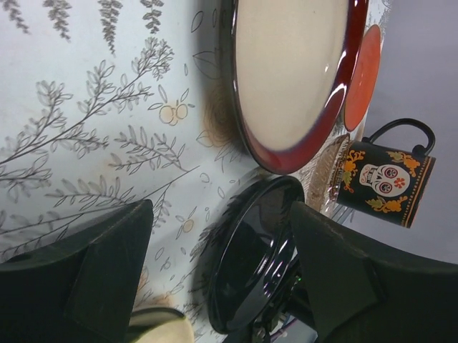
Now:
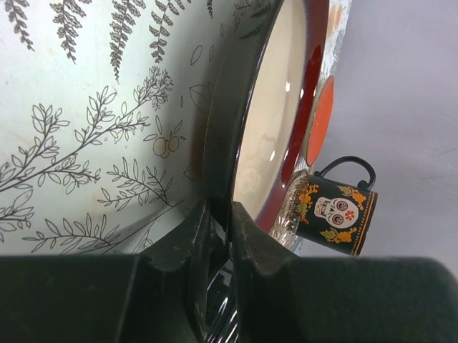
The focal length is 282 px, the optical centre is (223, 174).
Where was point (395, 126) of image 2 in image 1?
out of view
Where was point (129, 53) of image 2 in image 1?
[122, 27]
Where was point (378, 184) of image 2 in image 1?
[441, 149]
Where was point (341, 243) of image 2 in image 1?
[390, 212]
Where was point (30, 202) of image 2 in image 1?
[47, 165]
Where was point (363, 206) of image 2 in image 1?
[415, 173]
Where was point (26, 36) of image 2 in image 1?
[22, 21]
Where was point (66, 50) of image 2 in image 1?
[60, 30]
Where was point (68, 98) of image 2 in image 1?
[68, 74]
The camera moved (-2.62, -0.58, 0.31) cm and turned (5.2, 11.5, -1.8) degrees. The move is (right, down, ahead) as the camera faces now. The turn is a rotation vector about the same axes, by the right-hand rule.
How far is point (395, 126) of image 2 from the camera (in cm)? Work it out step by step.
In image 1: out of view, so can't triangulate
Depth ~ 47.9 cm
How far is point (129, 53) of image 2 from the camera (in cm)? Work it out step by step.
In image 1: (122, 27)
Lens distortion: small
Without the rotation = (122, 27) rotated by (-5.2, -11.5, 1.8) degrees = (63, 42)
Shift in x = 63 - 129 = -66 px
Pixels from centre = 63 - 223 = -160 px
Depth = (focal length * move right - pixels from centre * move ahead) / shift = (282 * (-2.62) - (-160) * 0.31) / (-66) = (-738.84 - (-49.6)) / (-66) = -689.24 / (-66) = 10.4 cm
